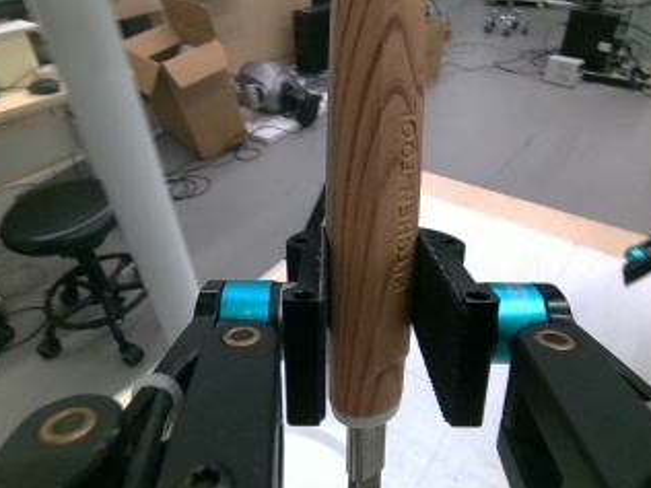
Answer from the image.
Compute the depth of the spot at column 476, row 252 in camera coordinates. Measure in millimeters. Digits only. 645
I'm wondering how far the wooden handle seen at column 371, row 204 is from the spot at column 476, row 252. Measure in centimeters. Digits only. 59.3
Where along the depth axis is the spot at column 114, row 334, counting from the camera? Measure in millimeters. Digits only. 1322
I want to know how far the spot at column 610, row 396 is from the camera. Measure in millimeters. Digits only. 57
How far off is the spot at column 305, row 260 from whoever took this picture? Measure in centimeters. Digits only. 9.2
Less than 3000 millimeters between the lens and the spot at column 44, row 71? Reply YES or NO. YES
